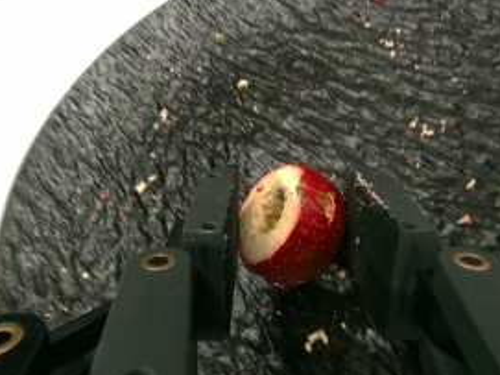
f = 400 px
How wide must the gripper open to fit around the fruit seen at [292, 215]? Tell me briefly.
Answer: Maybe 0.024 m.
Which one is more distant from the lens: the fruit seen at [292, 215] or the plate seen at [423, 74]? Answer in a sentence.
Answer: That's the plate.
